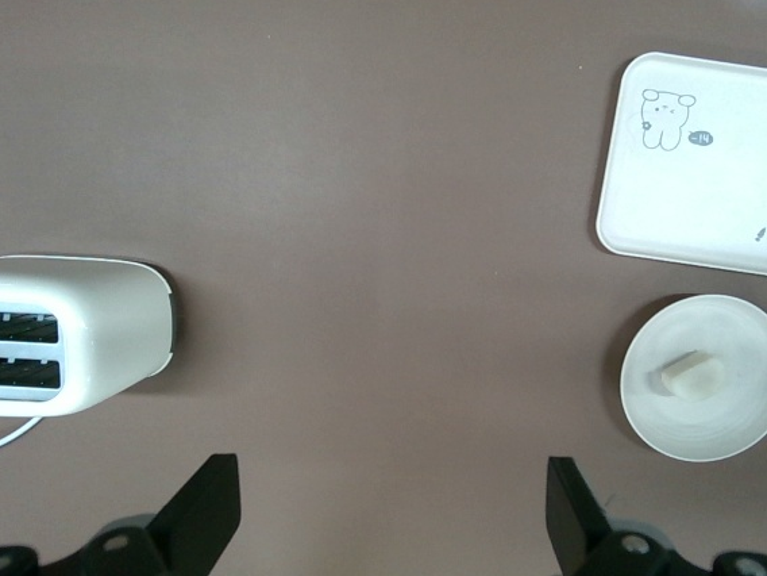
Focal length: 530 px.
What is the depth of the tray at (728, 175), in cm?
57.7
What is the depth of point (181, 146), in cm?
58.2
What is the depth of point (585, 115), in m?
0.58
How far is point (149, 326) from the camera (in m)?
0.54
